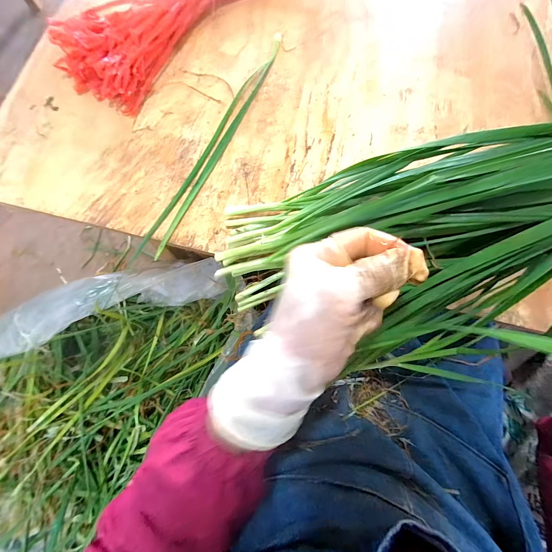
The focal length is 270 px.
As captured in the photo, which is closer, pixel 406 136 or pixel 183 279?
pixel 406 136

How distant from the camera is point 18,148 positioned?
0.314m

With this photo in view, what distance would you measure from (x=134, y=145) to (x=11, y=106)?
0.526 feet

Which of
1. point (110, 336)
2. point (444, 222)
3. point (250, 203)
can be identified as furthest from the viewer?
point (110, 336)

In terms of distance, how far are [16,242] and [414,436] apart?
1181 millimetres

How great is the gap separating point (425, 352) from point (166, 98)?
16.68 inches

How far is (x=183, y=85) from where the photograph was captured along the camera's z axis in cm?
33.0

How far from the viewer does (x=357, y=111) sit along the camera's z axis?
0.326 metres

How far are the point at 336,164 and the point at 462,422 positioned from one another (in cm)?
34.3

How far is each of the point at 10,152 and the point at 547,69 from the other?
0.666m

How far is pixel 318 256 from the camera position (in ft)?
0.536

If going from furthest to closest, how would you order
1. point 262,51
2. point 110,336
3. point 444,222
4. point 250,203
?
point 110,336, point 262,51, point 250,203, point 444,222

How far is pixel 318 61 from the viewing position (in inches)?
13.44

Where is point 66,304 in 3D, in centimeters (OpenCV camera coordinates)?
(-29.0, 4.0, 37.0)

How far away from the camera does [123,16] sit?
0.297m

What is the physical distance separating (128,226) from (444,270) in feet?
1.004

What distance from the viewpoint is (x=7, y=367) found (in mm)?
450

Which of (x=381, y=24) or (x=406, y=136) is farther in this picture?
(x=381, y=24)

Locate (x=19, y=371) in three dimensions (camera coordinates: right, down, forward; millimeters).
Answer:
(-435, 162, 452)

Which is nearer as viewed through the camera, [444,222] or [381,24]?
[444,222]

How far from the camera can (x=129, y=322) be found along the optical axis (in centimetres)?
50.4

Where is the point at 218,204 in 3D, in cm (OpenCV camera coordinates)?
(-6.4, -8.0, 29.8)

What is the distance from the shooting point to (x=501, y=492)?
0.282 m
